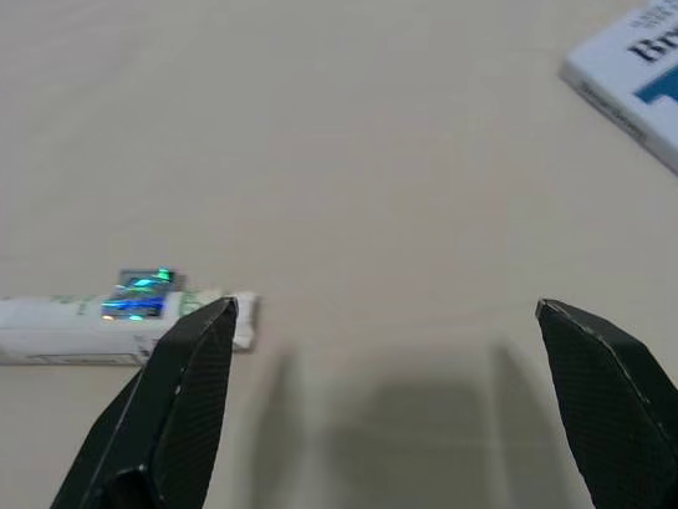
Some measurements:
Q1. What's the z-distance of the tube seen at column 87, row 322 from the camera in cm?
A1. ~18.2 centimeters

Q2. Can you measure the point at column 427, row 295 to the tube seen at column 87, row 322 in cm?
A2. ~12.1 centimeters

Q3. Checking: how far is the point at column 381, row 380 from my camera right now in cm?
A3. ~16.7 centimeters

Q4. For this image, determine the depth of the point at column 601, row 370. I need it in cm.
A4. ~8.2 centimeters

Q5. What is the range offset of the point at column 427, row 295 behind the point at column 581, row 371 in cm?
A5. ~9.0 centimeters

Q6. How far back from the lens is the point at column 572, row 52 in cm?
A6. ~23.5 centimeters

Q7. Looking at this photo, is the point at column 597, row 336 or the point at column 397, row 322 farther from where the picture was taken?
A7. The point at column 397, row 322

